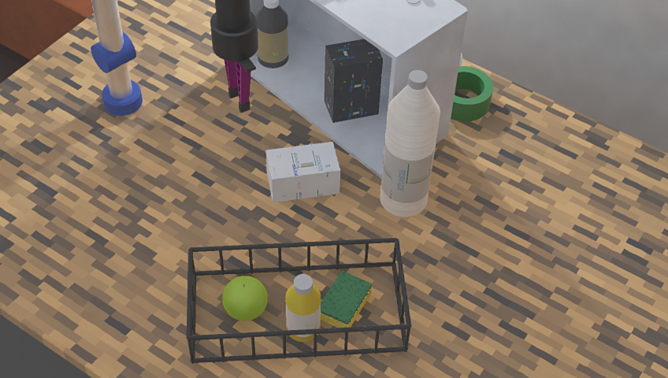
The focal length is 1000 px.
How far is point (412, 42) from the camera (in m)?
1.675
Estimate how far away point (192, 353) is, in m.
1.609
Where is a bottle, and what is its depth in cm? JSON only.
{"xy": [272, 35], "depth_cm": 200.3}
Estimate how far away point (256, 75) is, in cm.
205.8
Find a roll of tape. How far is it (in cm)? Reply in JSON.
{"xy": [476, 86], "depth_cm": 203.4}
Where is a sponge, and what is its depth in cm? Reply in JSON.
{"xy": [344, 300], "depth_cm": 168.2}
